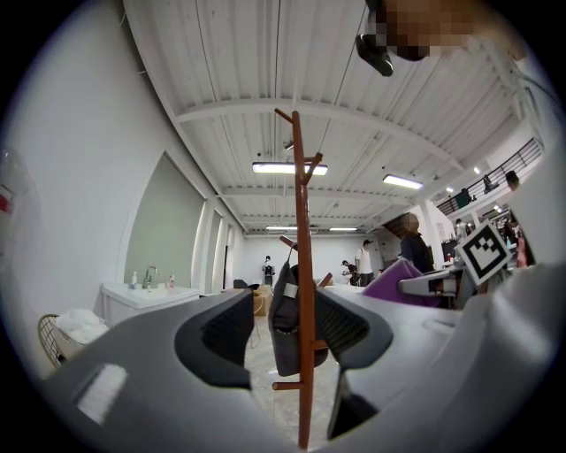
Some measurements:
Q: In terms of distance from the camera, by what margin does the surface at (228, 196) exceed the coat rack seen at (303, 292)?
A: Looks like 2.54 m.
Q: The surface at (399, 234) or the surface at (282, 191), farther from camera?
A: The more distant is the surface at (399, 234).
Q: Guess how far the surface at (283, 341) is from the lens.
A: It's 0.26 m away.
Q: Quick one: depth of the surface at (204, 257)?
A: Somewhere near 2.36 m.
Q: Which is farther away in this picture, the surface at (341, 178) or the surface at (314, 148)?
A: I'd go with the surface at (341, 178).
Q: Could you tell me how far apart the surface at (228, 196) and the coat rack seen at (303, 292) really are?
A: Around 2.95 m, point to point.
